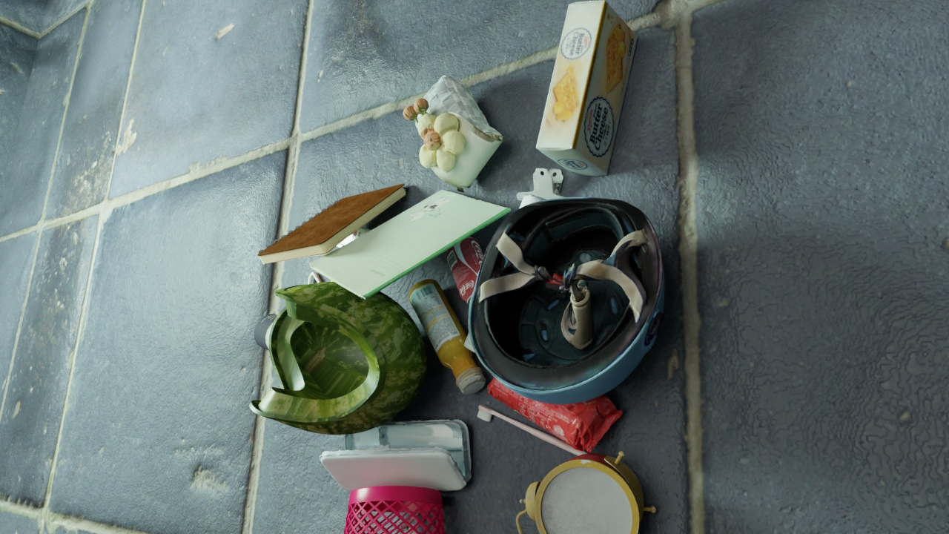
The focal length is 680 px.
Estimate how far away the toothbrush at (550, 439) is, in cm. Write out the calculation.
Edges: (477, 411), (586, 453)
Physical span across the line of sight ~ 15.4 cm
Span in the image = sqrt((586 - 477)**2 + (453 - 411)**2) = 117 px
Distance = focal length * physical span / span in the image = 680 * 15.4 / 117 = 89.5 cm
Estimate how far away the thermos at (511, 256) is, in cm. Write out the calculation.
Edges: (527, 195), (473, 350)
Physical span across the line of sight ~ 22.7 cm
Span in the image = sqrt((527 - 473)**2 + (350 - 195)**2) = 164 px
Distance = focal length * physical span / span in the image = 680 * 22.7 / 164 = 94.1 cm
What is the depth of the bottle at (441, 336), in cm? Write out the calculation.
Edges: (418, 282), (476, 392)
Physical span across the line of sight ~ 18.3 cm
Span in the image = sqrt((476 - 418)**2 + (392 - 282)**2) = 124 px
Distance = focal length * physical span / span in the image = 680 * 18.3 / 124 = 100.4 cm
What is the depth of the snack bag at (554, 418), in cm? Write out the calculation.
Edges: (494, 378), (599, 443)
Physical span across the line of sight ~ 15.5 cm
Span in the image = sqrt((599 - 494)**2 + (443 - 378)**2) = 123 px
Distance = focal length * physical span / span in the image = 680 * 15.5 / 123 = 85.7 cm
